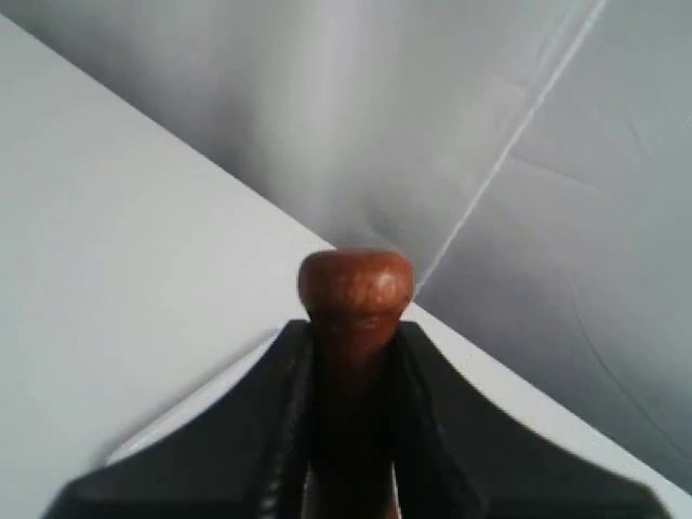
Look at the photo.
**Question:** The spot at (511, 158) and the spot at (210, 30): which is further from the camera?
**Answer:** the spot at (210, 30)

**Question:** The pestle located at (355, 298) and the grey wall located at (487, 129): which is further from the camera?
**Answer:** the grey wall

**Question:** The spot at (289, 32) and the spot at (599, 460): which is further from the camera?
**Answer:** the spot at (289, 32)

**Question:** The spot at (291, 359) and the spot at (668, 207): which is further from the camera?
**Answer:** the spot at (668, 207)

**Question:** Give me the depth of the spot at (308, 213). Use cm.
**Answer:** 68.3 cm

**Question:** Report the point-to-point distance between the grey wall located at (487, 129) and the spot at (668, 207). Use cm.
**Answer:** 16.7 cm

